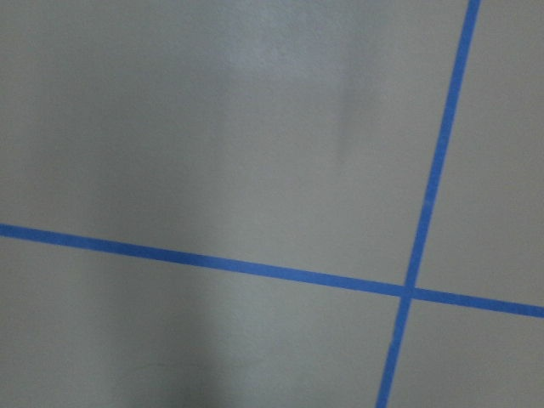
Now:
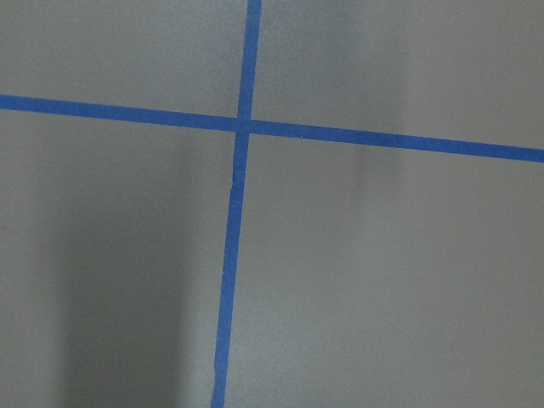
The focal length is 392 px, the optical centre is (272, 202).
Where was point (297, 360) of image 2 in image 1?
out of view
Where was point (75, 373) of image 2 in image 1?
out of view
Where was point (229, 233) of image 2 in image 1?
[380, 378]
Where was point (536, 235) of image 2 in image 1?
out of view
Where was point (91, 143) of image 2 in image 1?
[275, 298]
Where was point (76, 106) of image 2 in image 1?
[266, 267]
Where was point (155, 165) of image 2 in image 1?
[326, 320]
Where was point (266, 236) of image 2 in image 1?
[410, 382]
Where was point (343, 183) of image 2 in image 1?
[479, 342]
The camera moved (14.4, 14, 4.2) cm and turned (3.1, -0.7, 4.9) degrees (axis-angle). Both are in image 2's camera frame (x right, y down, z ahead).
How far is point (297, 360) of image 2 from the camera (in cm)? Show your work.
In image 1: out of view, so can't triangulate
Estimated depth ≈ 29.7 cm
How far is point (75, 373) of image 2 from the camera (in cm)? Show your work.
In image 1: out of view, so can't triangulate
Estimated depth ≈ 28.7 cm
